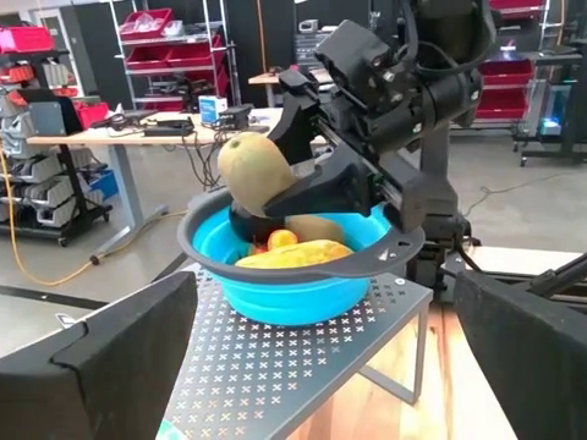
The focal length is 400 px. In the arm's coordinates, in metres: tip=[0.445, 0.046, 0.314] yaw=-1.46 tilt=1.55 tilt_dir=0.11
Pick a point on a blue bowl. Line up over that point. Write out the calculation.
Blue bowl: at (290, 287)
Where the gripper would land: below the picture
Gap right in the picture ~ -0.016 m
Gap up in the picture ~ 0.155 m
Picture right, in the arm's axes = (cos(yaw), sin(yaw)) = (cos(-1.46), sin(-1.46)) = (0.111, -0.994)
Picture up, in the arm's axes = (-sin(yaw), cos(yaw)) = (0.994, 0.111)
Move = gap right * picture right + gap up * picture up = -0.016 * (0.111, -0.994) + 0.155 * (0.994, 0.111) = (0.152, 0.033) m
New position = tip + move = (0.445, 0.046) + (0.152, 0.033) = (0.597, 0.079) m
Length of the move = sqrt(0.152**2 + 0.033**2) = 0.156 m
Lined up to begin with (within 0.02 m)? 0.156 >= 0.02, so no
